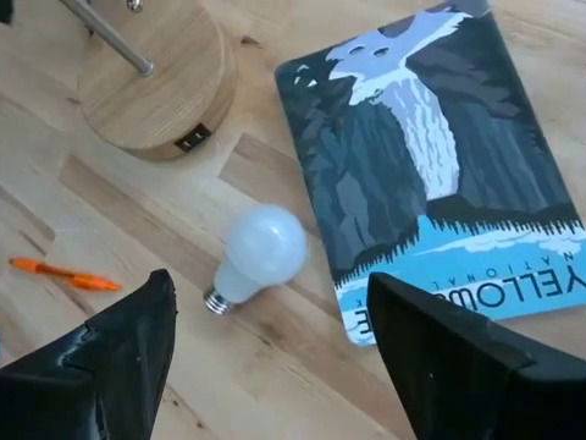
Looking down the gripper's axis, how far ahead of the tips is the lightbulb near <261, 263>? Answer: Roughly 13.5 centimetres ahead of the tips.
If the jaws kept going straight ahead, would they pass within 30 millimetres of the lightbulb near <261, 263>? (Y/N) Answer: N
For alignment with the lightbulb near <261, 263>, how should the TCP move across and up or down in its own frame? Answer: You'd move 0.5 centimetres to the right and 6.0 centimetres down.
